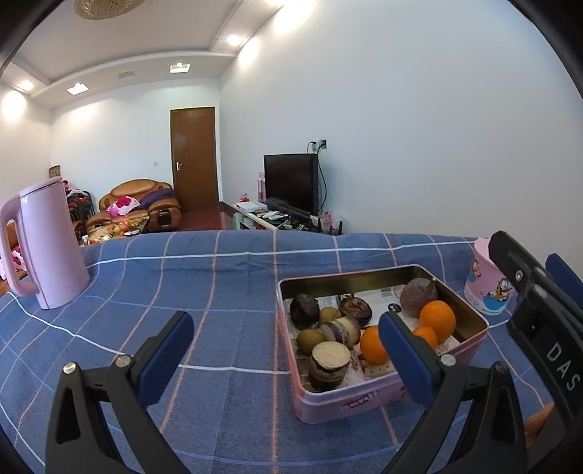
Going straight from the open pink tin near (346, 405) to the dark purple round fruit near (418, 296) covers 160mm.
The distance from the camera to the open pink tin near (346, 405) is 122mm.
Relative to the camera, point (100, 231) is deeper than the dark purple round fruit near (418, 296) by 1398mm.
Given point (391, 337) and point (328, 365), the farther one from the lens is point (328, 365).
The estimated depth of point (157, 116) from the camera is 3097mm.
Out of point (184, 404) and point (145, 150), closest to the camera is point (184, 404).
